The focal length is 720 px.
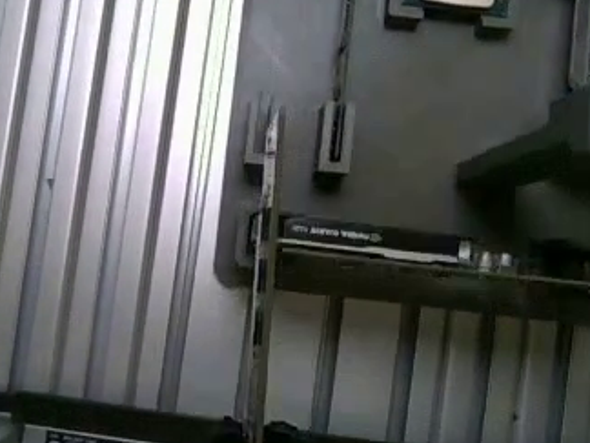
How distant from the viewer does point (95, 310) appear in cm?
35.6

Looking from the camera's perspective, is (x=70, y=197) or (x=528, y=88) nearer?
(x=70, y=197)

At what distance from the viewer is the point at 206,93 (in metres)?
0.38

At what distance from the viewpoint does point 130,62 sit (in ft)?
1.22

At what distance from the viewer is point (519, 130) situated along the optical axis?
0.38 meters

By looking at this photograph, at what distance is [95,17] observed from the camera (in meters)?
0.37

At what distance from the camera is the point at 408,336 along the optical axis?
0.38 metres

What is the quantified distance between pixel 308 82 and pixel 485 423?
195 mm

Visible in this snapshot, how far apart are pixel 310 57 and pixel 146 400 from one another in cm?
19.3

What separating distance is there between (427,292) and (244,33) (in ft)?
0.53

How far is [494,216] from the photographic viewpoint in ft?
1.23

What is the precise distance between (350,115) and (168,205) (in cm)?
10.1

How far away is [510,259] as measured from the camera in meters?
0.31

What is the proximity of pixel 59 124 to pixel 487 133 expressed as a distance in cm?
21.9

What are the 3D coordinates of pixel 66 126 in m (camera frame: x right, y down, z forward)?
(-0.119, -0.050, 0.363)

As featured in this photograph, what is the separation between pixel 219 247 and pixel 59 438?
0.12 metres

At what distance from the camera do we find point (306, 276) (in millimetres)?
366

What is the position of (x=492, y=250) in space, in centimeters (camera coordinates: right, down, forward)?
(8.1, 1.2, 31.0)

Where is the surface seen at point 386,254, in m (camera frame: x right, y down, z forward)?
(0.036, 0.013, 0.295)
